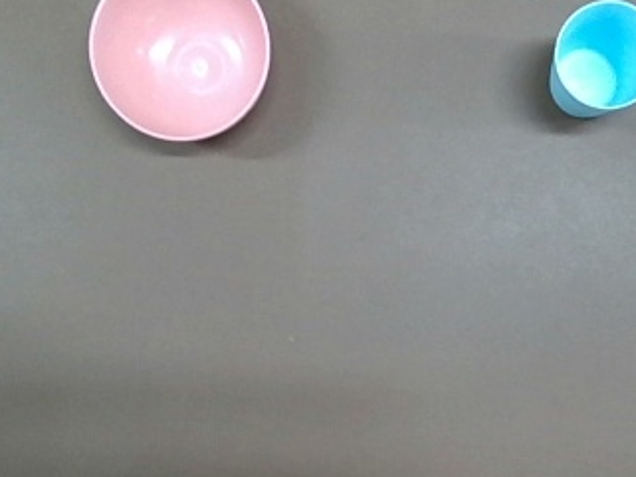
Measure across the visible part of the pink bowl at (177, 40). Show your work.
Physical size ≈ 13.2 cm
Edge pixels: (90, 47), (270, 47)
Size in the image = 270 - 90 = 180 px
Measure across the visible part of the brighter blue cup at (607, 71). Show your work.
Physical size ≈ 8.4 cm
Edge pixels: (607, 0), (607, 111)
Size in the image = 111 - 0 = 111 px
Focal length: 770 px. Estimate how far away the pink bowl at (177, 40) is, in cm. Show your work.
Distance from the camera = focal length * physical size / size in the image = 770 * 13.2 / 180 = 56.5 cm
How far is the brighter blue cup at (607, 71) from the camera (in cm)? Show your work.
Distance from the camera = focal length * physical size / size in the image = 770 * 8.4 / 111 = 58.3 cm
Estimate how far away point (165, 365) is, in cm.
63.5
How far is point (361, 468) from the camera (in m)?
0.645
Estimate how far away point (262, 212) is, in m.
0.624
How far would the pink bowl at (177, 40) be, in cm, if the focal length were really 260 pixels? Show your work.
Distance from the camera = focal length * physical size / size in the image = 260 * 13.2 / 180 = 19.1 cm
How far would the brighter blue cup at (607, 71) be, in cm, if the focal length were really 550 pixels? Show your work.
Distance from the camera = focal length * physical size / size in the image = 550 * 8.4 / 111 = 41.6 cm
